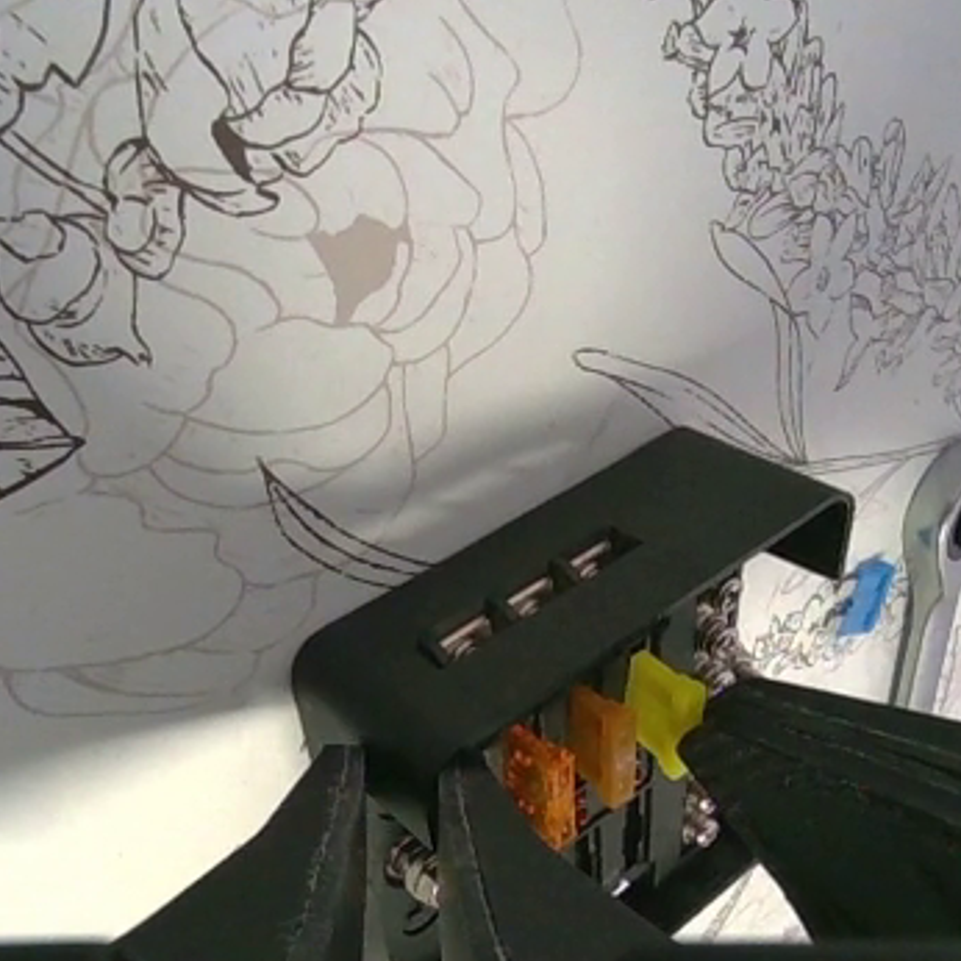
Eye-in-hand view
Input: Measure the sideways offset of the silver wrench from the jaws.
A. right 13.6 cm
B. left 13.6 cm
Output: A
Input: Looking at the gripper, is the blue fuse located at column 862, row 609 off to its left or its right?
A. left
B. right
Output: B
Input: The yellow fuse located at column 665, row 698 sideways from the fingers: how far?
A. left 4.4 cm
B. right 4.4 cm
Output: B
